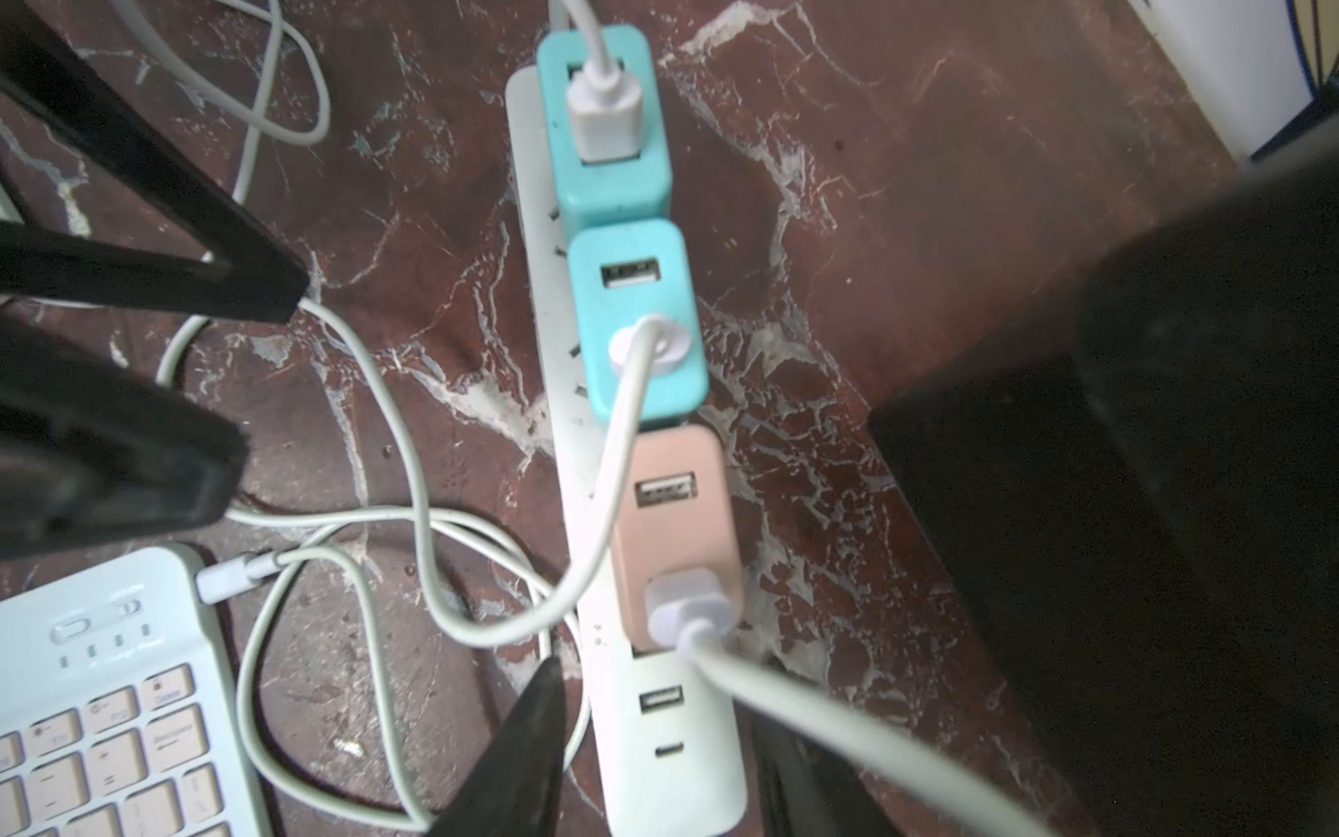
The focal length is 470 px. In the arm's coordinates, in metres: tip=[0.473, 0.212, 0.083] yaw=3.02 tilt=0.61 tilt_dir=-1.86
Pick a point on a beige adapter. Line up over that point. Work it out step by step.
Beige adapter: at (676, 536)
Spot straight below the gripper: (636, 598)
Offset right in the image ~ 0.003 m
Offset up in the image ~ 0.028 m
Image right, in the arm's axes = (cos(yaw), sin(yaw)) = (cos(3.02), sin(3.02)) = (-0.993, 0.121)
Image up, in the arm's axes = (-sin(yaw), cos(yaw)) = (-0.121, -0.993)
Move = offset right * image right + offset up * image up = 0.003 * (-0.993, 0.121) + 0.028 * (-0.121, -0.993) = (-0.006, -0.027) m
New position = tip + move = (0.473, 0.212) + (-0.006, -0.027) = (0.467, 0.185) m
Length of the move = sqrt((-0.006)**2 + (-0.027)**2) = 0.028 m
Lined up before moving (within 0.02 m)? 0.028 >= 0.02, so no
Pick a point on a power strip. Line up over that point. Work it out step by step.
Power strip: at (667, 736)
Spot straight below the gripper: (636, 598)
Offset right in the image ~ 0.008 m
Offset up in the image ~ -0.029 m
Image right, in the arm's axes = (cos(yaw), sin(yaw)) = (cos(3.02), sin(3.02)) = (-0.993, 0.121)
Image up, in the arm's axes = (-sin(yaw), cos(yaw)) = (-0.121, -0.993)
Move = offset right * image right + offset up * image up = 0.008 * (-0.993, 0.121) + (-0.029) * (-0.121, -0.993) = (-0.004, 0.030) m
New position = tip + move = (0.473, 0.212) + (-0.004, 0.030) = (0.469, 0.242) m
Length of the move = sqrt((-0.004)**2 + 0.030**2) = 0.030 m
Lined up before moving (within 0.02 m)? 0.030 >= 0.02, so no
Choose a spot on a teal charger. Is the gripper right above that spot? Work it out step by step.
Teal charger: at (607, 193)
Spot straight below the gripper: (636, 598)
Offset right in the image ~ -0.014 m
Offset up in the image ~ 0.094 m
Image right, in the arm's axes = (cos(yaw), sin(yaw)) = (cos(3.02), sin(3.02)) = (-0.993, 0.121)
Image up, in the arm's axes = (-sin(yaw), cos(yaw)) = (-0.121, -0.993)
Move = offset right * image right + offset up * image up = -0.014 * (-0.993, 0.121) + 0.094 * (-0.121, -0.993) = (0.003, -0.095) m
New position = tip + move = (0.473, 0.212) + (0.003, -0.095) = (0.476, 0.117) m
Length of the move = sqrt(0.003**2 + (-0.095)**2) = 0.095 m
Lined up (within 0.02 m)? 0.095 >= 0.02, so no
